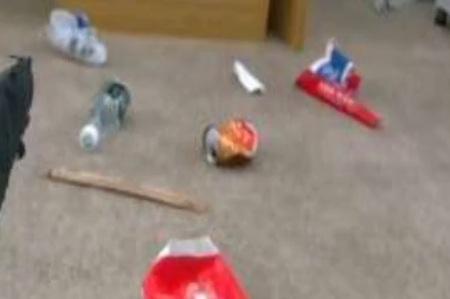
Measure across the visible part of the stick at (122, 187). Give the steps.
Real size ≈ 25.6 cm
Edges: (48, 170), (205, 206)
Size in the image = √((205 − 48)² + (206 − 170)²) = 161 px
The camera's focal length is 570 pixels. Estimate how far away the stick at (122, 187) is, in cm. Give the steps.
Distance = focal length × real size ÷ size in the image = 570 × 25.6 ÷ 161 = 90.6 cm
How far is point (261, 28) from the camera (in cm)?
163.0
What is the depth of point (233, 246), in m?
0.85
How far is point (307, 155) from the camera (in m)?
1.12
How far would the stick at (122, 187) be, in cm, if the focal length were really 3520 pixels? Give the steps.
Distance = focal length × real size ÷ size in the image = 3520 × 25.6 ÷ 161 = 559.7 cm
